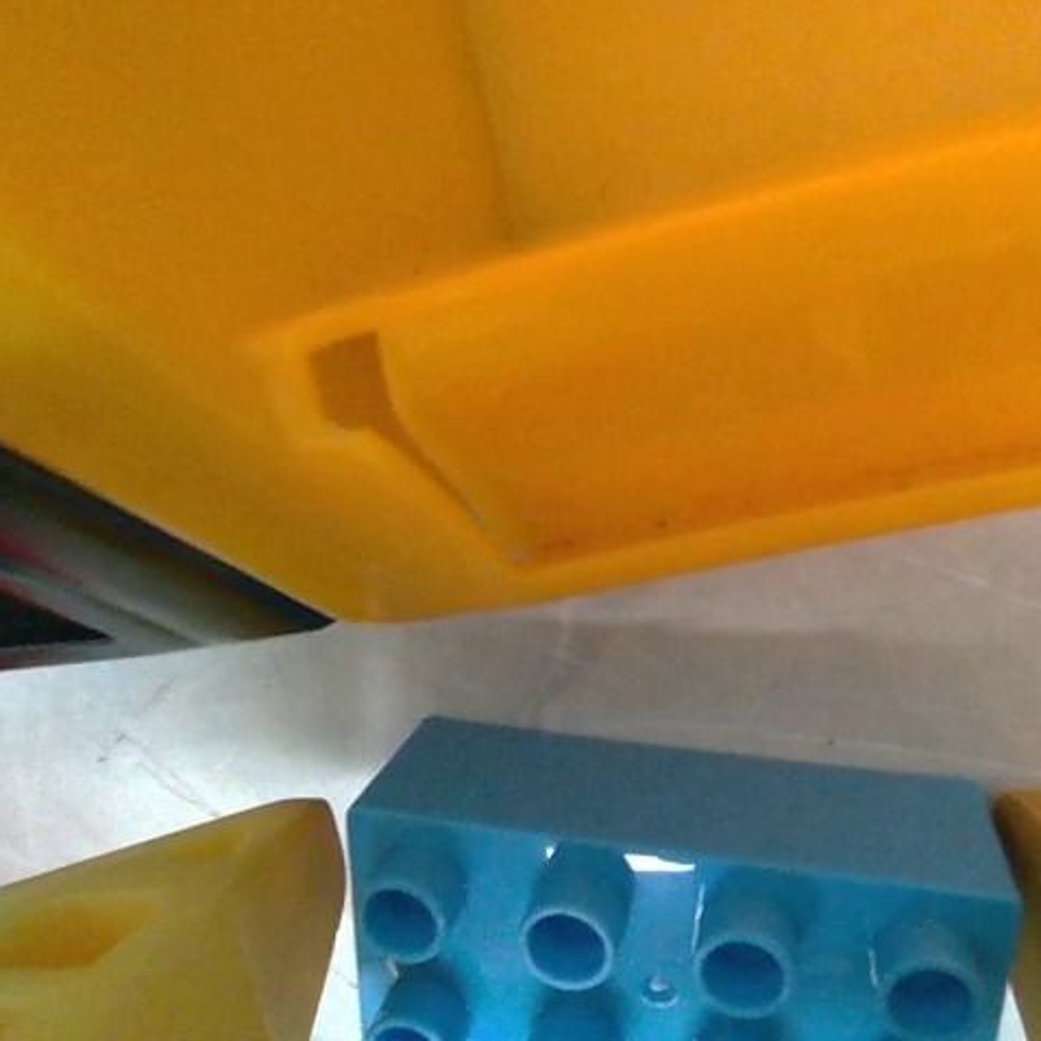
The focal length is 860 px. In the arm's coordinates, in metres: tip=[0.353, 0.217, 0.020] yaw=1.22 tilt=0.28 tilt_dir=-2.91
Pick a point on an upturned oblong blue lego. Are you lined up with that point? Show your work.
Upturned oblong blue lego: at (669, 878)
Spot straight below the gripper: (661, 843)
Error right in the picture: about 0.002 m
Error up in the picture: about 0.004 m
Picture right, in the arm's axes = (cos(yaw), sin(yaw)) = (cos(1.22), sin(1.22)) = (0.344, 0.939)
Picture up, in the arm's axes = (-sin(yaw), cos(yaw)) = (-0.939, 0.344)
Move = error right * picture right + error up * picture up = 0.002 * (0.344, 0.939) + 0.004 * (-0.939, 0.344) = (-0.003, 0.003) m
New position = tip + move = (0.353, 0.217) + (-0.003, 0.003) = (0.350, 0.220) m
Distance to move = sqrt((-0.003)^2 + 0.003^2) = 0.004 m
Lined up (within 0.02 m)? 0.004 < 0.02, so yes
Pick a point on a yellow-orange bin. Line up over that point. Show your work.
Yellow-orange bin: at (680, 279)
Spot straight below the gripper: (661, 843)
Error right in the picture: about 0.008 m
Error up in the picture: about 0.056 m
Picture right, in the arm's axes = (cos(yaw), sin(yaw)) = (cos(1.22), sin(1.22)) = (0.344, 0.939)
Picture up, in the arm's axes = (-sin(yaw), cos(yaw)) = (-0.939, 0.344)
Move = error right * picture right + error up * picture up = 0.008 * (0.344, 0.939) + 0.056 * (-0.939, 0.344) = (-0.050, 0.027) m
New position = tip + move = (0.353, 0.217) + (-0.050, 0.027) = (0.303, 0.244) m
Distance to move = sqrt((-0.050)^2 + 0.027^2) = 0.057 m
Lined up before moving (within 0.02 m)? 0.057 >= 0.02, so no
